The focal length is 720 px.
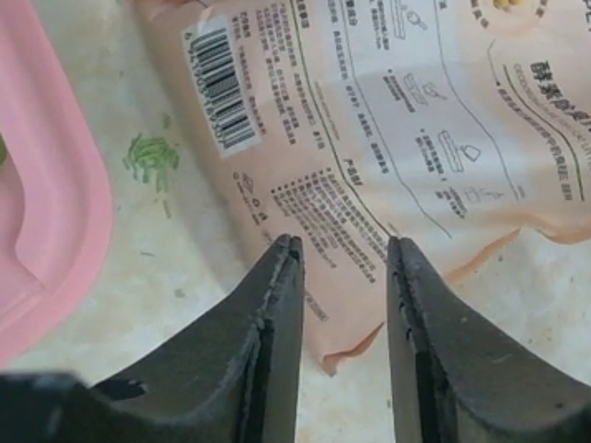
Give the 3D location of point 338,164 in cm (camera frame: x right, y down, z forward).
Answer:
(2.2, -2.9, 35.5)

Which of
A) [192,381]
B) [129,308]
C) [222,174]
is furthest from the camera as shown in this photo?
[129,308]

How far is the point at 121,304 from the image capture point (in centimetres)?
43.5

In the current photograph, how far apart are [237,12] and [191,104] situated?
0.058 metres

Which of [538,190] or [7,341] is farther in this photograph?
[538,190]

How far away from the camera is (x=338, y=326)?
411 mm

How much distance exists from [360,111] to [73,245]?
0.154 meters

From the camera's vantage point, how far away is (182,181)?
1.463 ft

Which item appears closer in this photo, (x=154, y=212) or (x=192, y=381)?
(x=192, y=381)

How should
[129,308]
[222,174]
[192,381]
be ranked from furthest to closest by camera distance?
1. [129,308]
2. [222,174]
3. [192,381]

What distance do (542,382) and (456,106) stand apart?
301mm

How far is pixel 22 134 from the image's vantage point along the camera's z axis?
32.2cm

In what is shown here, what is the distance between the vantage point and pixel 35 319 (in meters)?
0.339

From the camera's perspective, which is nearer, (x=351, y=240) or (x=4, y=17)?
(x=4, y=17)

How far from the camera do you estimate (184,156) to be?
0.446 m

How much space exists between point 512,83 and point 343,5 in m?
0.101

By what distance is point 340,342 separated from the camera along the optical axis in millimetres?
421

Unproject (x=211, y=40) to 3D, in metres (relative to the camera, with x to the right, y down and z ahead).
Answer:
(-0.045, -0.096, 0.377)

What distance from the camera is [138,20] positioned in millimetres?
440

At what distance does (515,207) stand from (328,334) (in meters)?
0.128

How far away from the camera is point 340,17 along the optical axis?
0.367 m

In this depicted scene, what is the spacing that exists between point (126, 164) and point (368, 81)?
0.158 metres

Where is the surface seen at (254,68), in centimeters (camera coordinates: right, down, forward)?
(-2.1, -7.9, 36.7)
